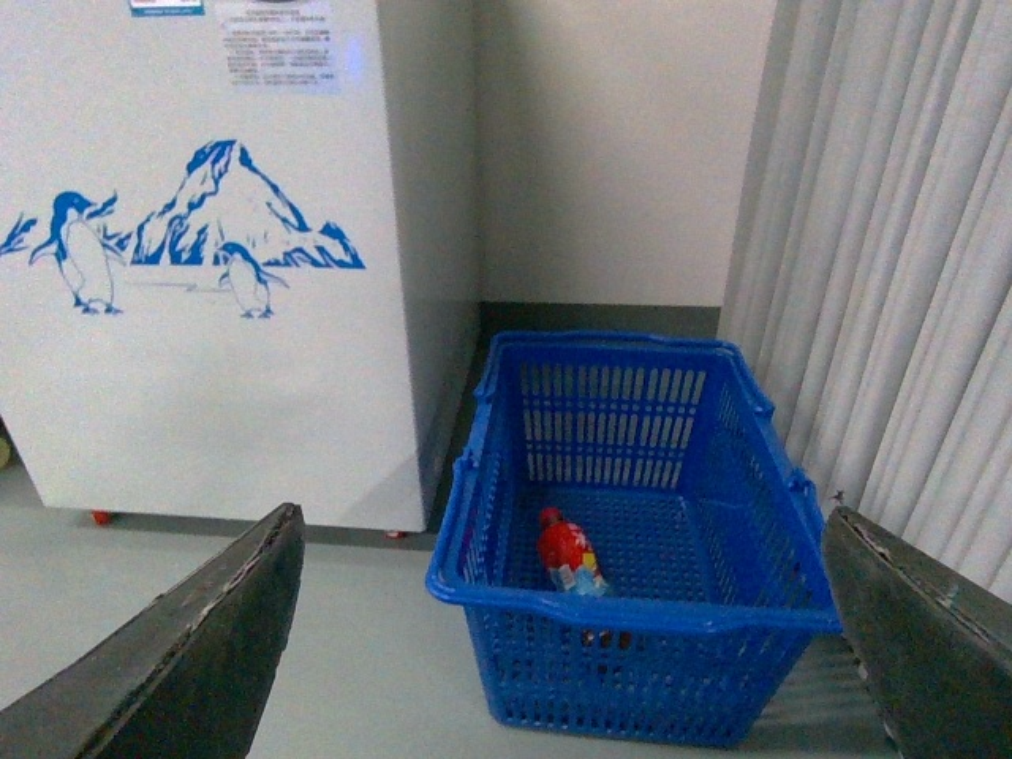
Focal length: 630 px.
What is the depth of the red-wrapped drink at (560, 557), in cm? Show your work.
Real size ≈ 5.8 cm
Endpoints: (545, 565), (588, 544)
Size in pixels = √((588 − 545)² + (565 − 544)²) = 48 px
Distance from the camera = focal length × real size ÷ size in pixels = 630 × 5.8 ÷ 48 = 76.1 cm
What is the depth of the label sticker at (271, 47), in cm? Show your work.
Real size ≈ 9.3 cm
Endpoints: (225, 48), (336, 46)
Size in pixels = √((336 − 225)² + (48 − 46)²) = 111 px
Distance from the camera = focal length × real size ÷ size in pixels = 630 × 9.3 ÷ 111 = 52.8 cm
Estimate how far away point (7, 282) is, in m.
0.636
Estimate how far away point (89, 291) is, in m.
0.638
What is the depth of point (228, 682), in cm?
7.7
